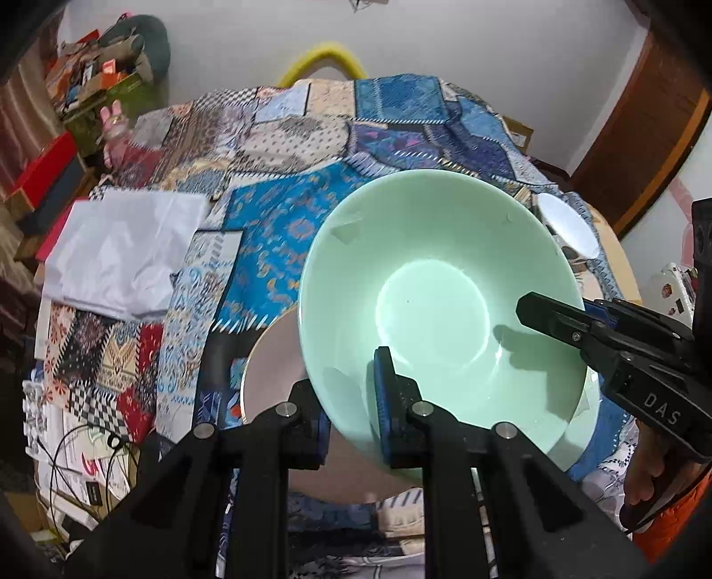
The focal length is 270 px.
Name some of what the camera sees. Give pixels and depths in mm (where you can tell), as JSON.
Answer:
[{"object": "pinkish plate", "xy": [272, 370], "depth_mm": 168}, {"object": "large mint-green bowl", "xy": [436, 303], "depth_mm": 149}, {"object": "white folded cloth", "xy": [120, 254]}, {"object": "white bowl", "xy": [565, 223], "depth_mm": 381}]

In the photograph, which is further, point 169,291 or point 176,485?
point 169,291

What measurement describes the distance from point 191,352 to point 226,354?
0.051m

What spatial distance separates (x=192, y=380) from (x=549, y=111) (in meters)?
2.339

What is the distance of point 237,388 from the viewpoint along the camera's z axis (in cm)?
21.5

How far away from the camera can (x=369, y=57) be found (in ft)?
3.546

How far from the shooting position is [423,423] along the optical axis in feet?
0.229

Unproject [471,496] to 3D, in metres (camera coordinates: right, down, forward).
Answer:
(0.025, 0.046, 0.043)

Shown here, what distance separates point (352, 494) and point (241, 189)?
1.259ft

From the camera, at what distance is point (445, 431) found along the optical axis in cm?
6.5

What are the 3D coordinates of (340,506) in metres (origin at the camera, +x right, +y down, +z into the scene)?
(-0.014, 0.176, 0.169)

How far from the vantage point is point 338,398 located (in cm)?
8.6

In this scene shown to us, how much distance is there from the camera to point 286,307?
25.2 centimetres

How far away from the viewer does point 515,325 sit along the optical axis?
143 mm

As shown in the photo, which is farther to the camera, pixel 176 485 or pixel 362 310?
pixel 362 310

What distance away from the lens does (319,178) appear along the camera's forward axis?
13.39 inches

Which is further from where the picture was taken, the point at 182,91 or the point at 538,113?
the point at 538,113

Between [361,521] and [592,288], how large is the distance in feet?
1.464
